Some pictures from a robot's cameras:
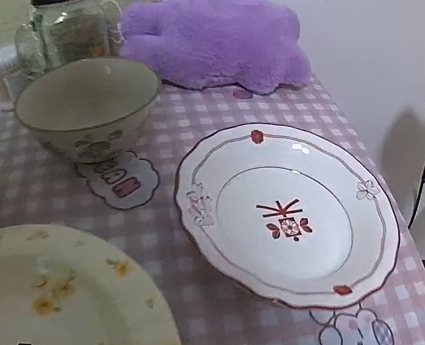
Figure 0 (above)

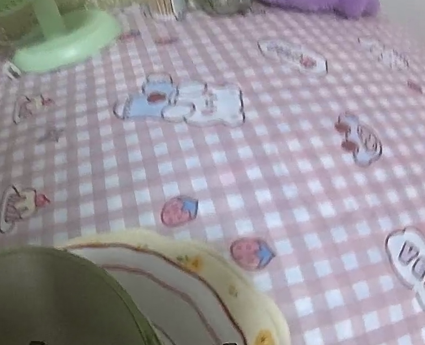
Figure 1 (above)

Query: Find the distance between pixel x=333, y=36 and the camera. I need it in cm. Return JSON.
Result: {"answer_cm": 47}
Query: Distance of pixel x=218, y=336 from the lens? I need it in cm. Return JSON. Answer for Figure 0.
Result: {"answer_cm": 20}
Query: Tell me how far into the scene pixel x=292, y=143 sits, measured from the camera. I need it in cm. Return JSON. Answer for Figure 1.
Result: {"answer_cm": 32}
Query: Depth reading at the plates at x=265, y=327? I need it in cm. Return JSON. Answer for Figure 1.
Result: {"answer_cm": 18}
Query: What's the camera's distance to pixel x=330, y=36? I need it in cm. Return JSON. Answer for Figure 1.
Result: {"answer_cm": 47}
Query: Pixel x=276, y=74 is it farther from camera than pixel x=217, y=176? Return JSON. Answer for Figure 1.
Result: {"answer": true}
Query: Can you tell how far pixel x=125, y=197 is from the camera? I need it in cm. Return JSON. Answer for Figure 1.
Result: {"answer_cm": 28}
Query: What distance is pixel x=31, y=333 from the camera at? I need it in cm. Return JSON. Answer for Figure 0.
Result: {"answer_cm": 18}
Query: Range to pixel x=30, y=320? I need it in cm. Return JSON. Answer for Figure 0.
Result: {"answer_cm": 19}
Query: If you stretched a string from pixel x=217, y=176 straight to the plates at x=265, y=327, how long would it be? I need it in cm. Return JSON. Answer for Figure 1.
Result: {"answer_cm": 15}
